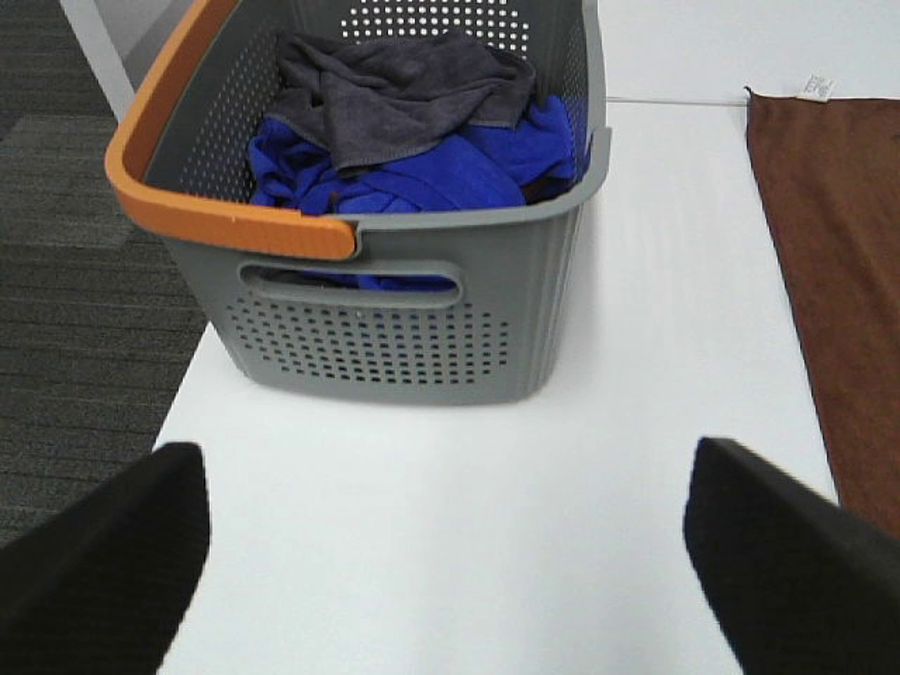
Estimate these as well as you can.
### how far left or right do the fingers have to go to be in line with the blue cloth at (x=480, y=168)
right: 1.2 in

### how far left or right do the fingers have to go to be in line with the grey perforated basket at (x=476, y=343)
right: 0.8 in

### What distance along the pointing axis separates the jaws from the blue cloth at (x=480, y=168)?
17.1 in

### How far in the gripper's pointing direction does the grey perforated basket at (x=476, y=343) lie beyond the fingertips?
10.9 in

